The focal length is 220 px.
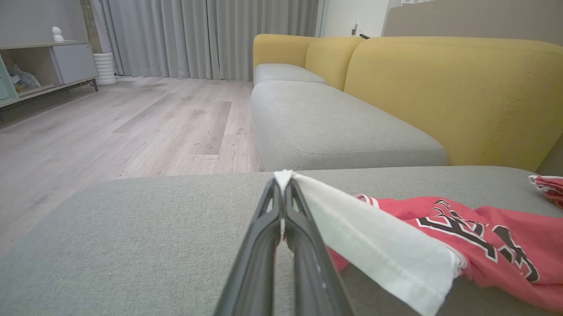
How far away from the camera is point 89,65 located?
206.3 cm

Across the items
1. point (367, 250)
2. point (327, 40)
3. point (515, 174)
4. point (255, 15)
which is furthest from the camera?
point (255, 15)

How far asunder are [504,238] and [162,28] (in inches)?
151.01

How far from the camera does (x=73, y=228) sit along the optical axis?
0.26 metres

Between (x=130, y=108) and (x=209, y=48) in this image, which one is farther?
(x=209, y=48)

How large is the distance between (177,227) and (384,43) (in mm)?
1349

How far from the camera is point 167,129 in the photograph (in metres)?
1.47

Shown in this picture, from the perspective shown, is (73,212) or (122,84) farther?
(122,84)

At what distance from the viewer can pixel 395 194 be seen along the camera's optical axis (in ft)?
1.16

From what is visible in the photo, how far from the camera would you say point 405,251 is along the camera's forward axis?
117 mm

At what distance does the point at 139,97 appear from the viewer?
2127 millimetres

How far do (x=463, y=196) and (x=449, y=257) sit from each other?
322mm

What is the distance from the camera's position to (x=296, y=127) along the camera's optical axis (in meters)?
0.70

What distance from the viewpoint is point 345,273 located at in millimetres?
222

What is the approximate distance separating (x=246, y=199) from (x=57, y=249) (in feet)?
0.76

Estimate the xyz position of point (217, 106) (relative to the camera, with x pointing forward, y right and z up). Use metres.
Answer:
(2.027, -0.603, 0.571)

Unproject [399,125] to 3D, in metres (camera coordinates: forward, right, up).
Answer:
(0.766, 0.425, 0.151)

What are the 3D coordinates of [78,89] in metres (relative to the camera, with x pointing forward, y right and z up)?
(2.267, -2.242, 0.855)

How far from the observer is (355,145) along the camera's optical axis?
61.6 cm

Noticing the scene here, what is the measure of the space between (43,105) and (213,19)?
7.289 ft

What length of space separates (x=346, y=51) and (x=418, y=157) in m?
1.18

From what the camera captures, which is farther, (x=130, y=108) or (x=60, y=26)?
(x=60, y=26)

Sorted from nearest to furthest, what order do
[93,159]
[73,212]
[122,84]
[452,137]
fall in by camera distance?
[73,212] < [452,137] < [93,159] < [122,84]
